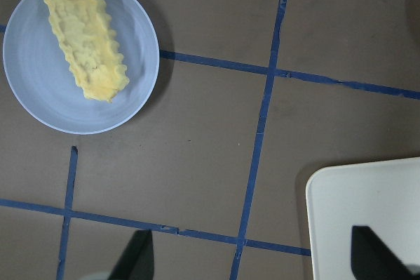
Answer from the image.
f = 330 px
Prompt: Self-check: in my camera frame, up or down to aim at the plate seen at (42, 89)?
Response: Up

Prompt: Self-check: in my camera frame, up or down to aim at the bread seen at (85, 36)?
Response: Up

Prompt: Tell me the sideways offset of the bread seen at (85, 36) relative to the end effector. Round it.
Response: Left by 18 cm

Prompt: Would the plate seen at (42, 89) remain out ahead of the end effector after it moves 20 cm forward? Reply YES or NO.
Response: YES

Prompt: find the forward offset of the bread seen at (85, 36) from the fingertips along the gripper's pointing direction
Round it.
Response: 24 cm

